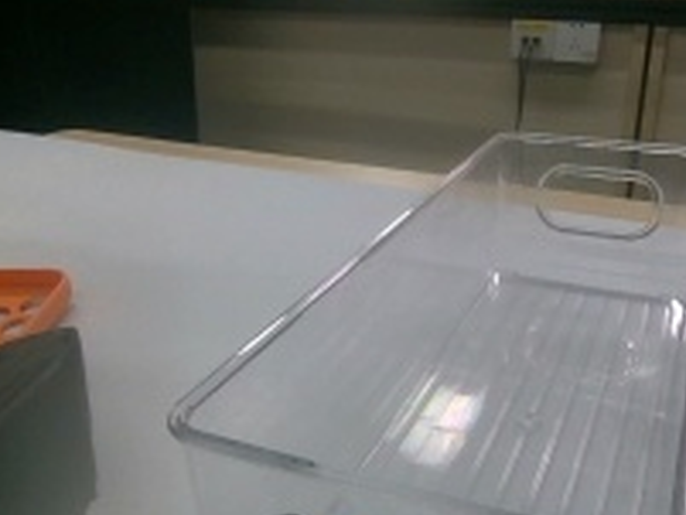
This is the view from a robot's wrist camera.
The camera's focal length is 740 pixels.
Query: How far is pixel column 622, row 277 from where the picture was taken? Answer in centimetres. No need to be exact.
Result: 35 cm
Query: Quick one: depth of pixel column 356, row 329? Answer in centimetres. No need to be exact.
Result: 22 cm
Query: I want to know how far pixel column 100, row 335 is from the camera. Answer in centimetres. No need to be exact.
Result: 34 cm
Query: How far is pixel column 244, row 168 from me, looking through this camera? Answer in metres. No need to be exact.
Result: 0.56 m
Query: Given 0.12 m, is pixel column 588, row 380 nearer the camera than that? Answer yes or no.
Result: No
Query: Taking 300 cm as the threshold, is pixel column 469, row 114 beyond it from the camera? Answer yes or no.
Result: No
